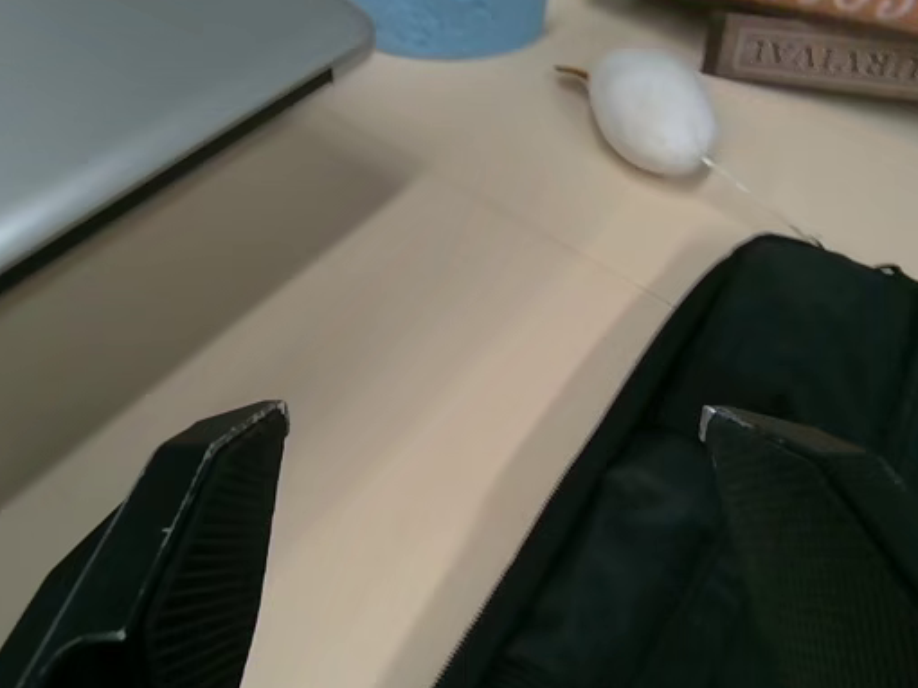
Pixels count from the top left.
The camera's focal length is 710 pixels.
Comparing the mouse with the bag, the nearer to the camera is the bag.
The true width of the mouse is 6 cm.
